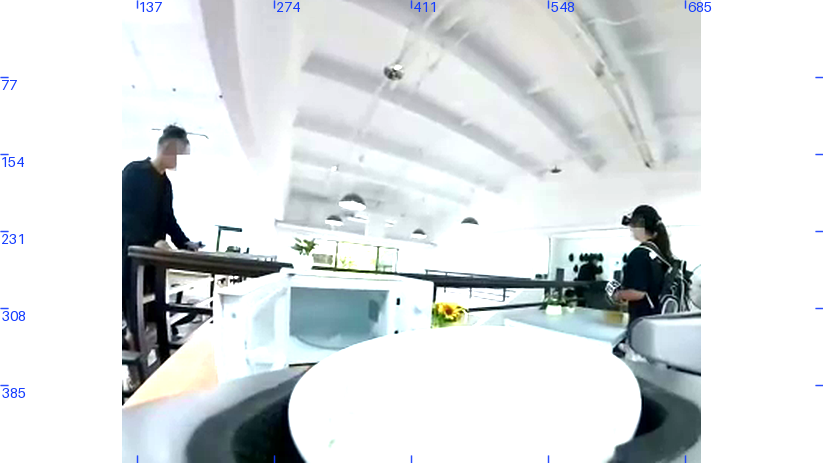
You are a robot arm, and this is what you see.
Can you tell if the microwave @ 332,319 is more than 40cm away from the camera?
Yes
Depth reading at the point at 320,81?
The point at 320,81 is at a depth of 331cm.
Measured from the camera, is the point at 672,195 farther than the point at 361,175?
No
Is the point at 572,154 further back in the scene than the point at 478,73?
Yes
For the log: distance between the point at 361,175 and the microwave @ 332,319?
From the point at 361,175 to the microwave @ 332,319 it is 545cm.
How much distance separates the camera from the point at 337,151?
The distance between the lens and the point at 337,151 is 515cm.
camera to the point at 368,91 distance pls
From the viewpoint of this photo, the point at 368,91 is 334cm away.
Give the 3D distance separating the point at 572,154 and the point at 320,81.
The distance separating the point at 572,154 and the point at 320,81 is roughly 463cm.
